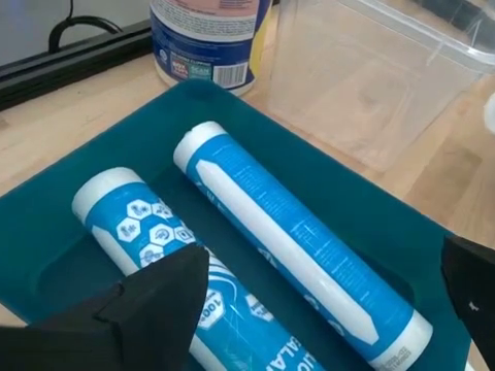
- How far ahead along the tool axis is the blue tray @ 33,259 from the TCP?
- about 0.089 meters
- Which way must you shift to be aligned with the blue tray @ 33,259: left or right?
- left
